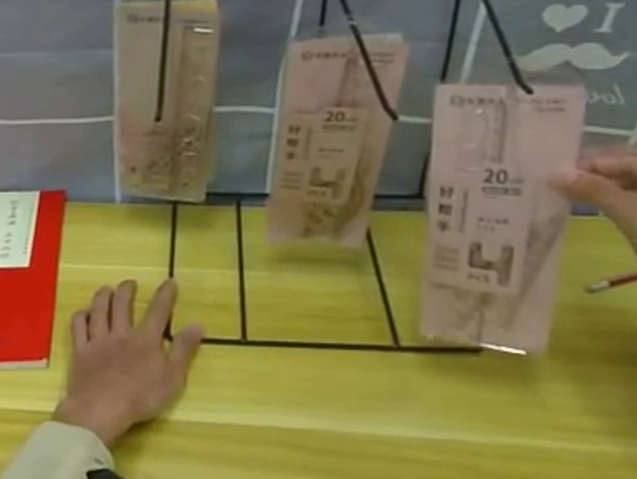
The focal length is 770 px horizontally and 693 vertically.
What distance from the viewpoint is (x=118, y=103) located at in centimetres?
65.5

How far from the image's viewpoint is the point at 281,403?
2.028 feet

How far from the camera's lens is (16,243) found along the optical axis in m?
0.71

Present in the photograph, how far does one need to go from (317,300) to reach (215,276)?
9.2 centimetres

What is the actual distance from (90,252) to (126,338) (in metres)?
0.14

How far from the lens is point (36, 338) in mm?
631

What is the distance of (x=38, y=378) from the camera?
0.61m

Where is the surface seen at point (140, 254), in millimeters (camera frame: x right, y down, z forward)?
(-164, 18, 722)

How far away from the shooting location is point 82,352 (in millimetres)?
605

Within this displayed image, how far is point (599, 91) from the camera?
759 millimetres

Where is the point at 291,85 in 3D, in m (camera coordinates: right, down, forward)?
(-0.018, -0.128, 0.586)

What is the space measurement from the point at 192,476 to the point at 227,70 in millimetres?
407

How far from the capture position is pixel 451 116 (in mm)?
534

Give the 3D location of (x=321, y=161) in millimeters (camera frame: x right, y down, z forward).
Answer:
(2, -68, 630)

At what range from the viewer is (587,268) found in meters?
0.78

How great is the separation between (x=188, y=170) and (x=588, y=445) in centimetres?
37.2
